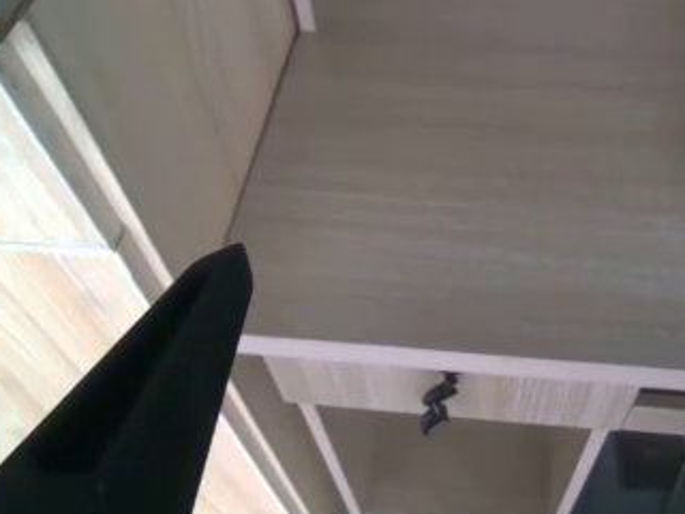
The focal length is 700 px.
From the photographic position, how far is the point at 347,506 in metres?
0.936

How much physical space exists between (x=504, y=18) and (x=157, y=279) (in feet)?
1.367

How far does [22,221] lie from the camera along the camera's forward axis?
39.6cm

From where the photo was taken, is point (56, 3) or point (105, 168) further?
point (105, 168)

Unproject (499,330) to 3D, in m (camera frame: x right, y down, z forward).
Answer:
(0.107, 0.050, 0.470)

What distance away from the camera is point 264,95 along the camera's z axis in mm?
610

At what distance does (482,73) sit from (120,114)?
346 millimetres

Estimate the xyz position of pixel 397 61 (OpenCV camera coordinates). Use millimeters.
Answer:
(51, -174, 646)

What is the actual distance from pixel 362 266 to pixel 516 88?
22.6cm

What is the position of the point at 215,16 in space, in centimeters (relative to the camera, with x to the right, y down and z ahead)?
(-8.2, -15.9, 50.0)

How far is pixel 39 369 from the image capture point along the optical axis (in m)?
0.562

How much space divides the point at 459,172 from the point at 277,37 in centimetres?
20.2

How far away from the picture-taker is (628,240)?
504 millimetres

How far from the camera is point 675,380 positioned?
0.442 metres

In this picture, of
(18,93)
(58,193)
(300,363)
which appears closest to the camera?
(18,93)

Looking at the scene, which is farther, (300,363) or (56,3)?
(300,363)

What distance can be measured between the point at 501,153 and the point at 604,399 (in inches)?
8.30

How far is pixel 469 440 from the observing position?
1.029 m

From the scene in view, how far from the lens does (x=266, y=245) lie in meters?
0.535

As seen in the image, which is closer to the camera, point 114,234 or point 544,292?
point 114,234

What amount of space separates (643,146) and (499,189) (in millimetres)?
129

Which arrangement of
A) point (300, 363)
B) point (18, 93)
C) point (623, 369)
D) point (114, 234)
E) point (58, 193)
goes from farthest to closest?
point (300, 363) > point (623, 369) > point (114, 234) > point (58, 193) > point (18, 93)

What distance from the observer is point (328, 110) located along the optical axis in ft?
2.022
